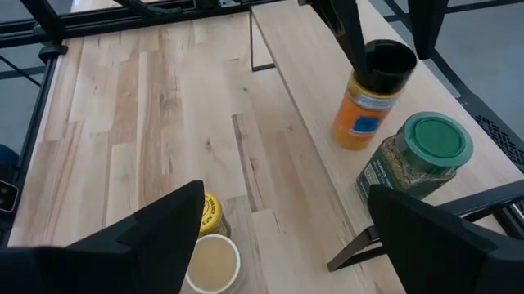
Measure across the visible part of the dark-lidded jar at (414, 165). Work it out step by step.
Actual size ~ 5.0 cm
Endpoints: (389, 137), (436, 188)
Apparent size = sqrt((436 - 389)**2 + (188 - 137)**2) = 69 px
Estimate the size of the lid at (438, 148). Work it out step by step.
Actual size ~ 4.3 cm
Endpoints: (408, 118), (457, 167)
Apparent size = sqrt((457 - 408)**2 + (167 - 118)**2) = 69 px
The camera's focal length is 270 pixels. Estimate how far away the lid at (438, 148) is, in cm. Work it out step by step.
Depth = focal length * actual size / apparent size = 270 * 4.3 / 69 = 16.8 cm
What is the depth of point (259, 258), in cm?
37.5
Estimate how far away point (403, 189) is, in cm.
19.9
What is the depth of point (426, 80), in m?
0.35
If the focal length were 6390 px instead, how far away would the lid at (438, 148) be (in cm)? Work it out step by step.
Depth = focal length * actual size / apparent size = 6390 * 4.3 / 69 = 398.2 cm
